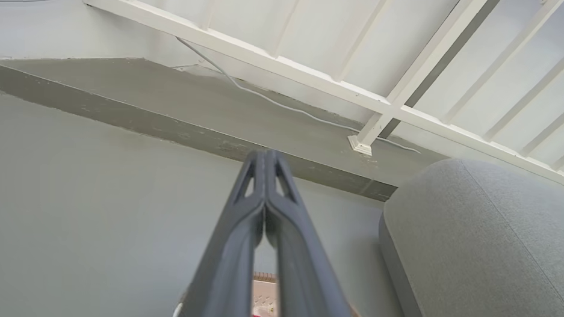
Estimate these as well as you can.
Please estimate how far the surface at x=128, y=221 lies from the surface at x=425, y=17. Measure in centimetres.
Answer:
96.3 cm
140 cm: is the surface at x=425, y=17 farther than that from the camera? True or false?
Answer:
false
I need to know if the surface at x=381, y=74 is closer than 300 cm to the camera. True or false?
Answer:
true
